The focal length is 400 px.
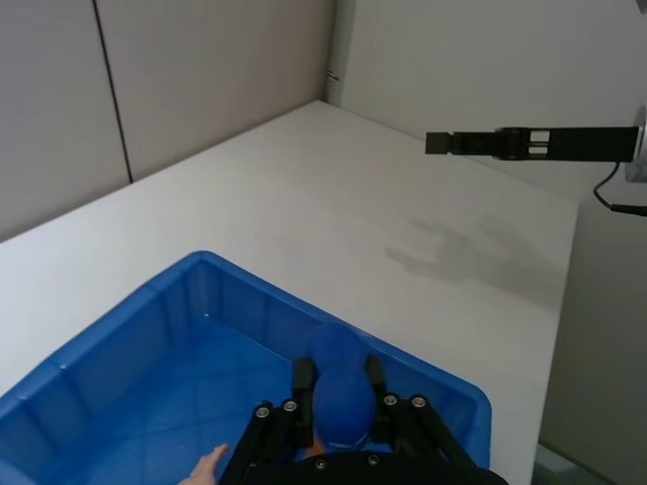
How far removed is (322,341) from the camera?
0.580 feet

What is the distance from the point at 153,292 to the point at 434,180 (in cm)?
45.6

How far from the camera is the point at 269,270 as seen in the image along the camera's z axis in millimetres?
416

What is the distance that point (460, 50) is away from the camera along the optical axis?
61.7 cm

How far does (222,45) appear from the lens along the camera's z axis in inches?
20.91

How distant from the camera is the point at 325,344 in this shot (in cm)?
17.5

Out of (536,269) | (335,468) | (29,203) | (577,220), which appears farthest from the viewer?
(577,220)

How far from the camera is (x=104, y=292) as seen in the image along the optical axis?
0.363 meters

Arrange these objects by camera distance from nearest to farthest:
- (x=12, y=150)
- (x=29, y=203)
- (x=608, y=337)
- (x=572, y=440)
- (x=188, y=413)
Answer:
(x=188, y=413) → (x=12, y=150) → (x=29, y=203) → (x=608, y=337) → (x=572, y=440)

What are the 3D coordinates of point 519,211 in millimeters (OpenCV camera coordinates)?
(281, -37, 575)

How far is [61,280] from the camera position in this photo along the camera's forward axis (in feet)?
1.195

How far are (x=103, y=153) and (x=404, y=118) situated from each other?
489mm

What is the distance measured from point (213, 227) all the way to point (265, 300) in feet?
0.594

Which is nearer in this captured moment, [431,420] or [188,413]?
[431,420]

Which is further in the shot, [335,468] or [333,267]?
[333,267]

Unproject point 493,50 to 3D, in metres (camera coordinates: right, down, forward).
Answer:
(0.253, -0.281, 0.594)

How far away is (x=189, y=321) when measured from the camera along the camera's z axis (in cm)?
33.2

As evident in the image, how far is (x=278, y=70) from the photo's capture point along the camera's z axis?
65.9 centimetres

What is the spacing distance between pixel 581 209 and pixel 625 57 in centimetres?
21.5

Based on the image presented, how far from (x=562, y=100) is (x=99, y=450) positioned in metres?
0.680

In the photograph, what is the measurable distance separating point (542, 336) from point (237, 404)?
11.86 inches

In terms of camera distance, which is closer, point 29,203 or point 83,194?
point 29,203

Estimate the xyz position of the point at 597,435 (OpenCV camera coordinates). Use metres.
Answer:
(0.530, 0.387, 0.767)
